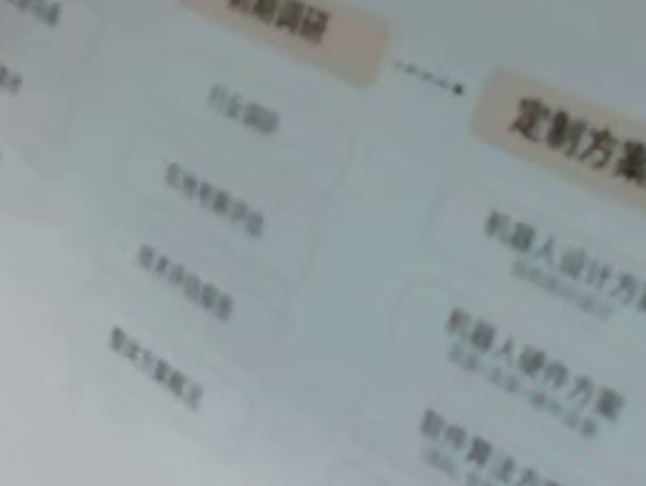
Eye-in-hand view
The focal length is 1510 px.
Report the depth value at the spot at pixel (x=481, y=286). Give it in cm.
Answer:
16.0
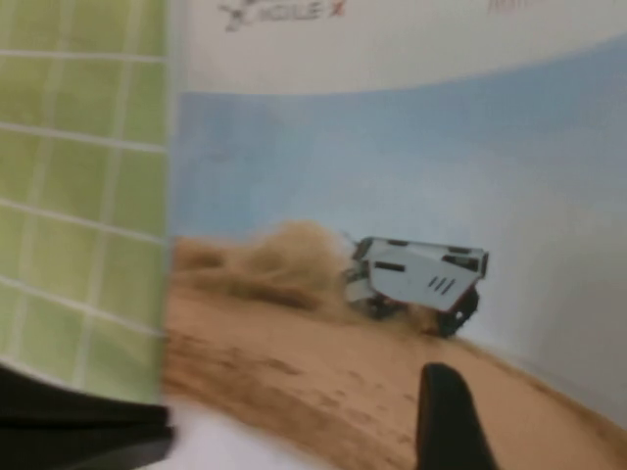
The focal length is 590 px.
Report the depth value at the spot at pixel (x=237, y=205). Give it in cm.
Answer:
23.3
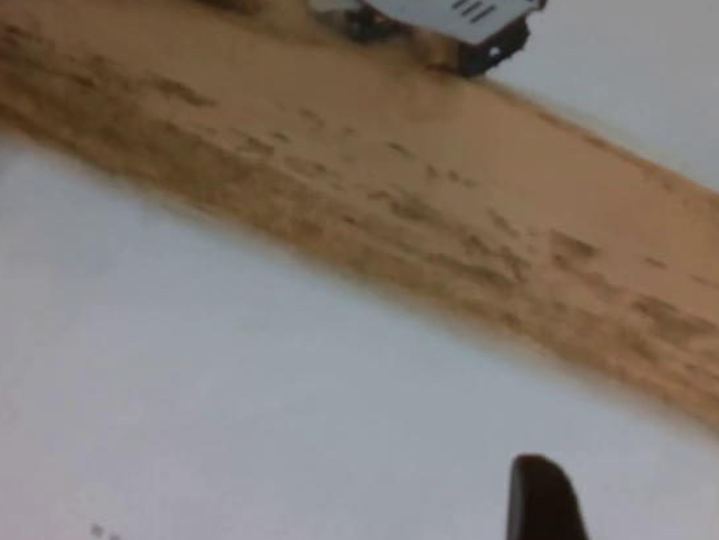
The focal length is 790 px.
Report the depth value at the spot at pixel (x=373, y=450). Give it in cm.
Answer:
18.8
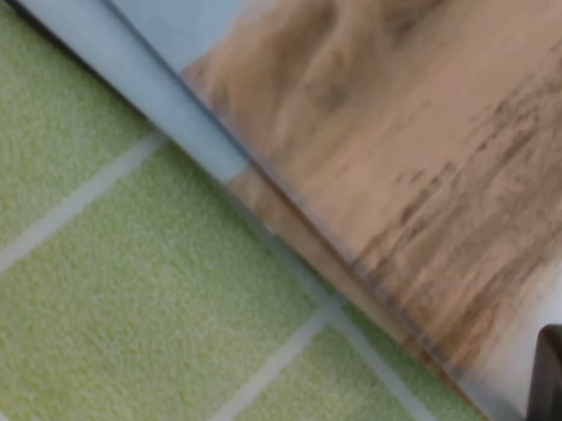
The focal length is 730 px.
Report the depth value at the spot at pixel (x=473, y=157). Give it in cm.
Answer:
12.2
